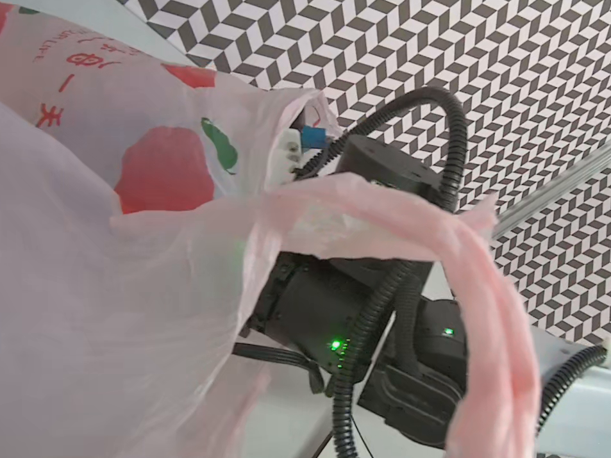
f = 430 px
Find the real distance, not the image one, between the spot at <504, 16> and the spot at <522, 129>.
Approx. 24.4 cm.
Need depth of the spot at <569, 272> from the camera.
Approx. 81.4 cm.
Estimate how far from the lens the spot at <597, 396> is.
Approx. 21.3 cm.
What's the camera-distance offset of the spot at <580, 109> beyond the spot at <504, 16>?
Approx. 14.6 cm.
